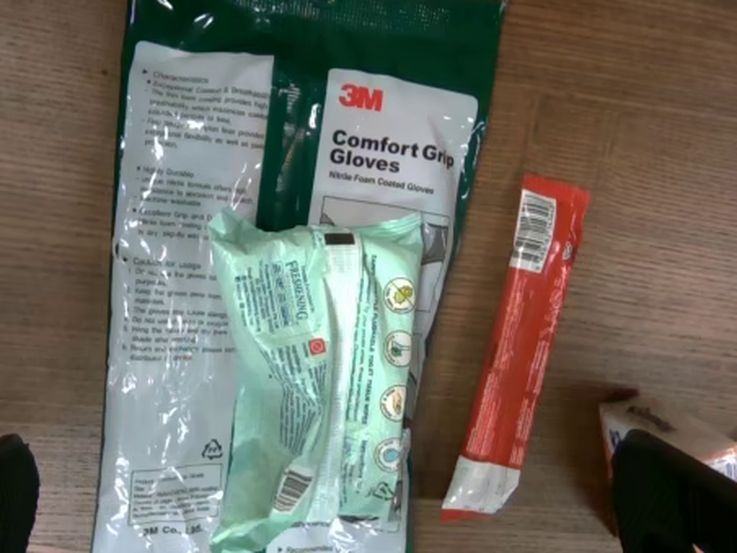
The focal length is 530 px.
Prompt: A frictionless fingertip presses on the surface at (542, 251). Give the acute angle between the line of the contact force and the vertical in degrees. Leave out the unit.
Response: 6

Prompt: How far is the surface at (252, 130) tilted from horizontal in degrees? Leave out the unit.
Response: 2

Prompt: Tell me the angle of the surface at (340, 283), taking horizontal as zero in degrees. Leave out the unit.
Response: 12

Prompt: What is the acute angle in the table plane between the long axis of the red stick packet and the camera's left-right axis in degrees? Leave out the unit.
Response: 76

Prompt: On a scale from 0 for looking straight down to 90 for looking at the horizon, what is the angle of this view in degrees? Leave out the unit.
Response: 13

